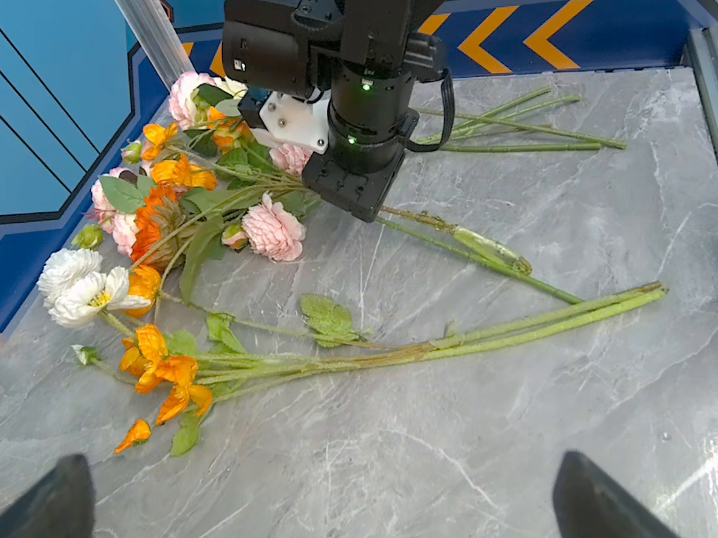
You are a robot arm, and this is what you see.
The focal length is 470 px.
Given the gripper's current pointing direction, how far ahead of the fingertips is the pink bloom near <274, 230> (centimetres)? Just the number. 35.0
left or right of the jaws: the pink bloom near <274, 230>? left
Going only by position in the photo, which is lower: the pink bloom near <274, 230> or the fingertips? the fingertips
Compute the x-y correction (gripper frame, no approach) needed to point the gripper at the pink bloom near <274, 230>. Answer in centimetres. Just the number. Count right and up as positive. [-4.6, -14.1]
